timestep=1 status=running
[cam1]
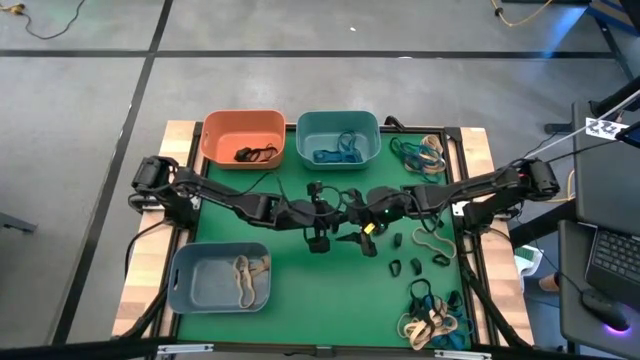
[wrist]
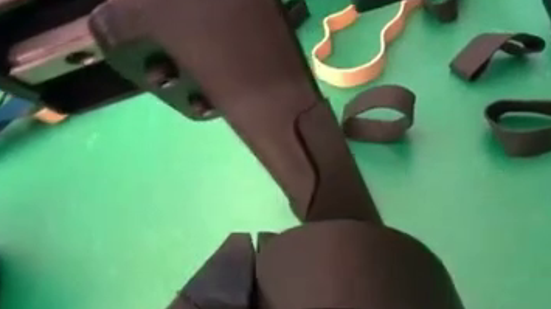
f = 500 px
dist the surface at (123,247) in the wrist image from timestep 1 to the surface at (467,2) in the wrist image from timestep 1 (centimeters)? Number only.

32.0

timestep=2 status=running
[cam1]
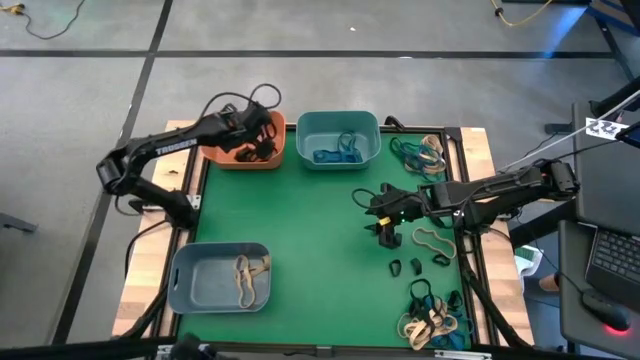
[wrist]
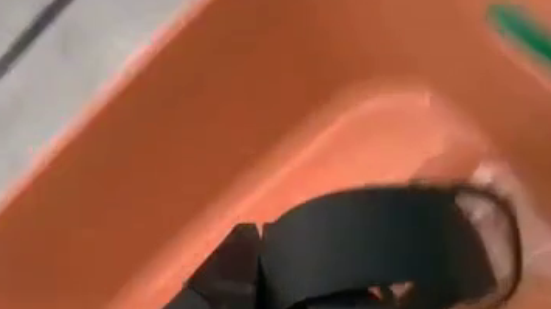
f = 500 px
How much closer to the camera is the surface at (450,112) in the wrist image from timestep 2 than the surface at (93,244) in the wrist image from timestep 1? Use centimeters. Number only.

7.3

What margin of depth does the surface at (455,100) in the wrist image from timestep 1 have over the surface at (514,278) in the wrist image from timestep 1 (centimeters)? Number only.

8.6

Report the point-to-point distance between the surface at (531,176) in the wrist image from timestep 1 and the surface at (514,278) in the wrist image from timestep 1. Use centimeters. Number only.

6.6

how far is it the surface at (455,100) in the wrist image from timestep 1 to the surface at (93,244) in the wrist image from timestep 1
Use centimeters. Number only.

25.9

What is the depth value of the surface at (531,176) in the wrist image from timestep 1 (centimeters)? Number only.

30.0

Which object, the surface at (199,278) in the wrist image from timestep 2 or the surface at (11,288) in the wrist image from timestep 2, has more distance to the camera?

surface at (11,288) in the wrist image from timestep 2

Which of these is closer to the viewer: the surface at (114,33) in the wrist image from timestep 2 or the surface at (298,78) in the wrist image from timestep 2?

surface at (298,78) in the wrist image from timestep 2

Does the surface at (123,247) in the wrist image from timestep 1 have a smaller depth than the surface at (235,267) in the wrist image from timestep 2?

no

